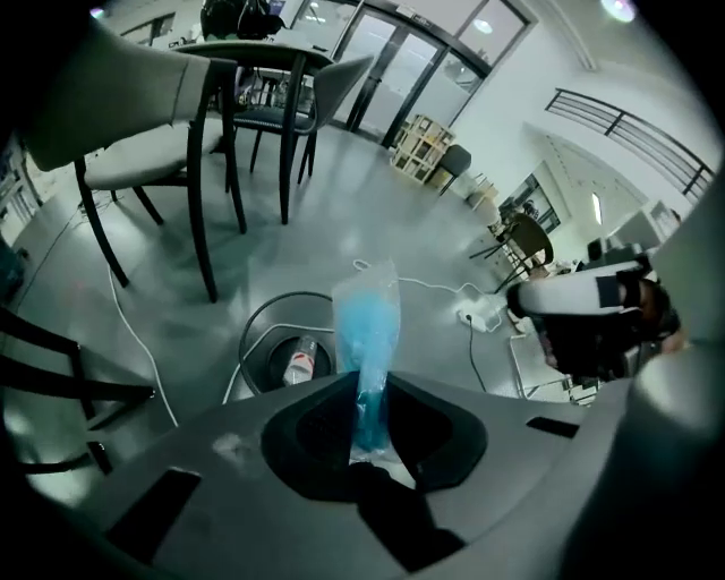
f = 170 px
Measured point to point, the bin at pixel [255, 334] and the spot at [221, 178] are 100.8 cm apart.
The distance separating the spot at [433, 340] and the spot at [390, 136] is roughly 394.6 cm.
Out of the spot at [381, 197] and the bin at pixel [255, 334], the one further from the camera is the spot at [381, 197].
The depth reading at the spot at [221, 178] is 74.7 cm.
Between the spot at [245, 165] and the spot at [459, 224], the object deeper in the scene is the spot at [459, 224].
